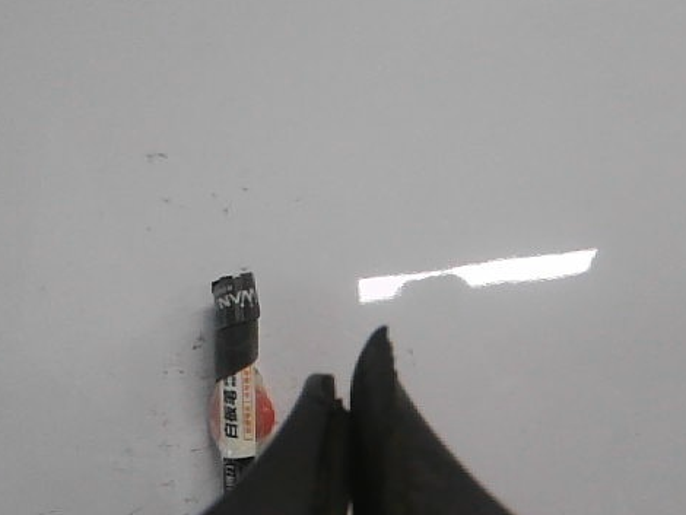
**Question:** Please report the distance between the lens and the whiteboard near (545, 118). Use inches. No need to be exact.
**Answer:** About 14 inches.

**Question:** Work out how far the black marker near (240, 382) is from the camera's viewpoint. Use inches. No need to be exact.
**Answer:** Close to 13 inches.

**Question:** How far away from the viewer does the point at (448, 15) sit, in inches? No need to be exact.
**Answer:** Estimated at 15 inches.

